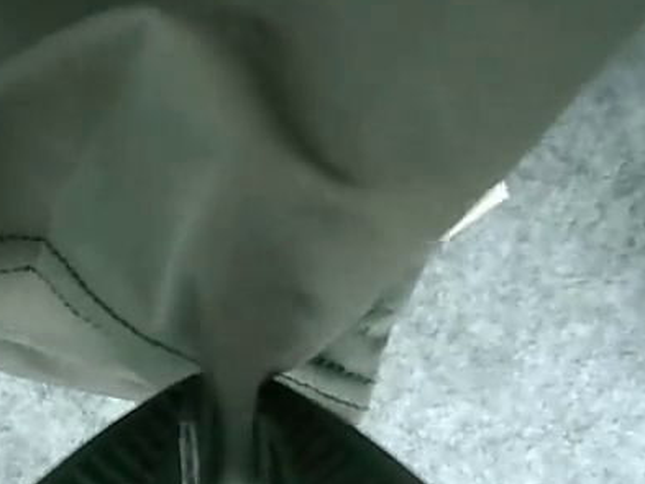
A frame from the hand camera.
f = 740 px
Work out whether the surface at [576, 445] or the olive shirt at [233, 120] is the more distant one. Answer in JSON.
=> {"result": "surface at [576, 445]"}
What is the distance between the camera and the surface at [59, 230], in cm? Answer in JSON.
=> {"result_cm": 13.5}
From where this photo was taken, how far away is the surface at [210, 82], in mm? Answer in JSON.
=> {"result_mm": 132}
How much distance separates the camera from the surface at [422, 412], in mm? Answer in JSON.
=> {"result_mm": 189}
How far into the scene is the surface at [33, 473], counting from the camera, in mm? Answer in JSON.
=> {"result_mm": 164}
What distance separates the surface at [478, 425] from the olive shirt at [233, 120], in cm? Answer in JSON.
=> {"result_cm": 10.9}
